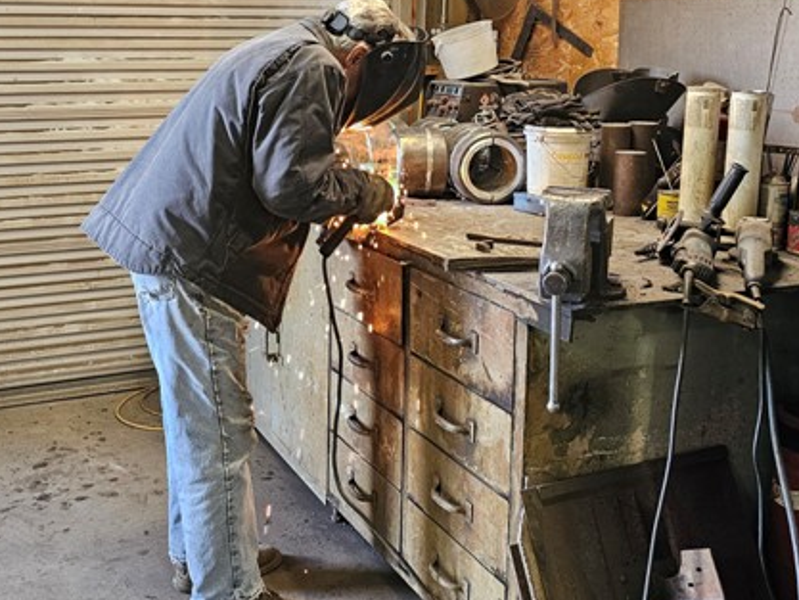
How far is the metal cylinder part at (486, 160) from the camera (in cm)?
335.2
